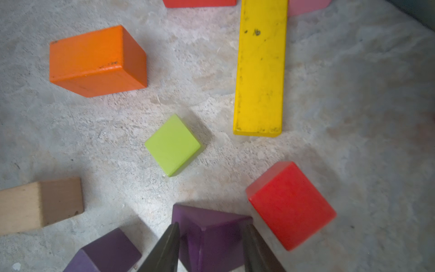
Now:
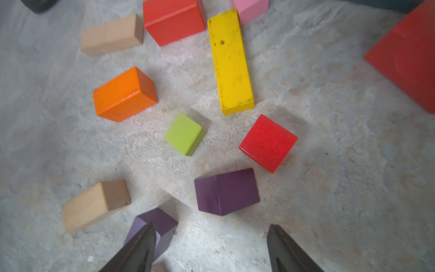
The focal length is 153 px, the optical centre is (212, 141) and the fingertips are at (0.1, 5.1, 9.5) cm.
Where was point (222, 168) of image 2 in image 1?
[214, 204]
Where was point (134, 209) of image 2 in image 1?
[87, 221]
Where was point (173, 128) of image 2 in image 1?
[160, 133]
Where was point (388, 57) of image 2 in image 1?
out of view
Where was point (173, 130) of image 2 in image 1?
[159, 137]
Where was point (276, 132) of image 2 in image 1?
[306, 197]
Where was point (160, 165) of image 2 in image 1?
[132, 174]
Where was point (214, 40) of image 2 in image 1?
[247, 25]
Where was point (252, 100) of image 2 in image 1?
[279, 131]
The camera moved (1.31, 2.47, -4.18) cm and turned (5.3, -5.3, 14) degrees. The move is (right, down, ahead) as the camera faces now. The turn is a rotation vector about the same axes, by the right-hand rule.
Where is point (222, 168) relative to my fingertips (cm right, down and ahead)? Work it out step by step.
In image 1: (214, 204)
Lens distortion: small
Corrected for the turn = (214, 204) rotated by (-5.3, 5.3, -14) degrees = (246, 218)
Disparity in y = 218 - 168 = 50 px
Pixels from centre = 218 - 141 = 77 px
Depth = (focal length × move down - pixels from centre × move ahead) / disparity = (153 × 2.47 - 77 × (-4.18)) / 50 = (377.91 - (-321.86)) / 50 = 699.77 / 50 = 14.0 cm
Right of the camera ≈ 1.0 cm
Down from the camera ≈ 2.3 cm
From the fingertips = (right, down, depth) - fingertips = (1.0, 2.3, 14.0) - (0.1, 5.1, 9.5) = (0.9, -2.8, 4.5) cm
Between the fingers? no
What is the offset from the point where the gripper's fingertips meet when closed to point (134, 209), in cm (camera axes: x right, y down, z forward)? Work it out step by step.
In image 1: (87, 221)
Lens distortion: small
Corrected for the turn = (87, 221) rotated by (-5.3, 5.3, -14) degrees = (126, 261)
Disparity in y = 261 - 209 = 52 px
Pixels from centre = 261 - 141 = 120 px
Depth = (focal length × move down - pixels from centre × move ahead) / disparity = (153 × 2.47 - 120 × (-4.18)) / 52 = (377.91 - (-501.6)) / 52 = 879.51 / 52 = 16.9 cm
Right of the camera ≈ -8.5 cm
Down from the camera ≈ 7.0 cm
From the fingertips = (right, down, depth) - fingertips = (-8.5, 7.0, 16.9) - (0.1, 5.1, 9.5) = (-8.6, 1.9, 7.4) cm
Between the fingers? no
